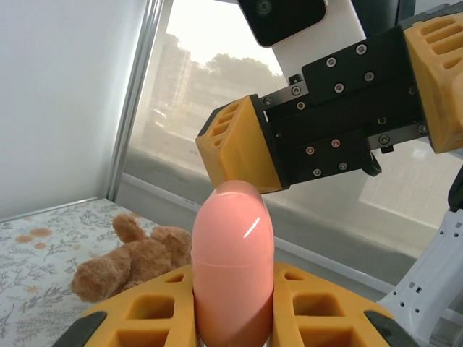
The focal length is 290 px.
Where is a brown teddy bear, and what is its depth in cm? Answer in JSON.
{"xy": [145, 256], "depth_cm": 51.3}
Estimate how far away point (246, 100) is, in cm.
15.5
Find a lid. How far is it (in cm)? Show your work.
Location: (232, 228)
Endpoints: (194, 223), (270, 223)
Size in the image = 270 - 194 = 76 px
Actual size: about 1.8 cm
Depth = focal length * actual size / size in the image = 290 * 1.8 / 76 = 6.9 cm
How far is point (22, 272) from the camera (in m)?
0.493
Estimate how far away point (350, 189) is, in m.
0.759
